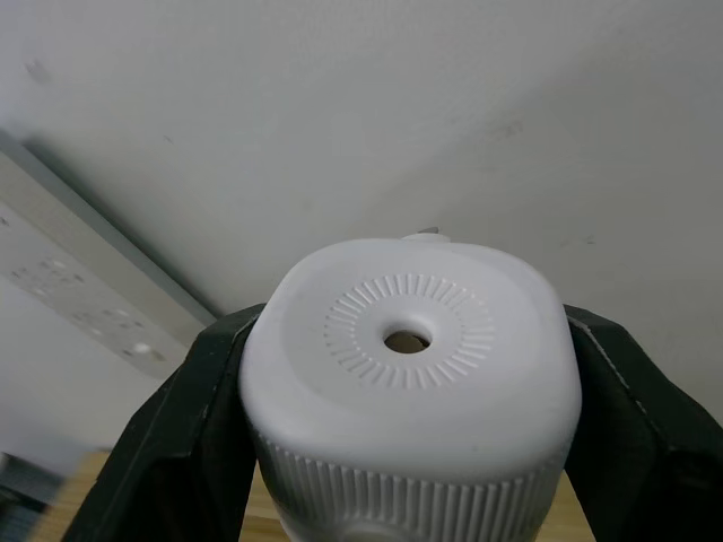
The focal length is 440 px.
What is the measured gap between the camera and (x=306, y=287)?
0.270 ft

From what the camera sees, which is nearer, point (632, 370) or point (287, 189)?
point (632, 370)

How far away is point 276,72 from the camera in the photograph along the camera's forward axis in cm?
16.5

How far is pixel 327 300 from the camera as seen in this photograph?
0.080m

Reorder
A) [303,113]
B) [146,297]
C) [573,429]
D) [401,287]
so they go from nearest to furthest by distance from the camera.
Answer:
[573,429] < [401,287] < [303,113] < [146,297]

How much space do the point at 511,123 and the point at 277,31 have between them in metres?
0.089

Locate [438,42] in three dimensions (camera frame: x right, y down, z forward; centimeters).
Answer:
(2.5, -7.2, 14.0)

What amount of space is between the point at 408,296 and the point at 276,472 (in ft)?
0.123

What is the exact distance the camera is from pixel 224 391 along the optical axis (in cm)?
6.6

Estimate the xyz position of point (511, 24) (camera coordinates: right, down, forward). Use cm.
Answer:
(4.4, -7.2, 12.9)

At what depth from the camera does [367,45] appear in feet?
0.488

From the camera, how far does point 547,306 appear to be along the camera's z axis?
75mm

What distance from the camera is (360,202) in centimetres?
19.2

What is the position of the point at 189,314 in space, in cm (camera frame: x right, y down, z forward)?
(-9.9, 2.7, 25.3)

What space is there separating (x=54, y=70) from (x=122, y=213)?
7.3cm

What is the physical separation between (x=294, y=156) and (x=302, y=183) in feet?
0.043

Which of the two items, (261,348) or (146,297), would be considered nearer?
(261,348)

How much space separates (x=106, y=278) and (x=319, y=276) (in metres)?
0.192

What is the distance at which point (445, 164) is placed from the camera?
16.9cm

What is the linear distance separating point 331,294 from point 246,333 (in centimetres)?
1.7

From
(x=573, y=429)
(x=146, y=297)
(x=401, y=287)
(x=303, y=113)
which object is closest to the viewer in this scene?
(x=573, y=429)

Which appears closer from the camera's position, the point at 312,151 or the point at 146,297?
the point at 312,151

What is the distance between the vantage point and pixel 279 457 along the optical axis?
0.064 m
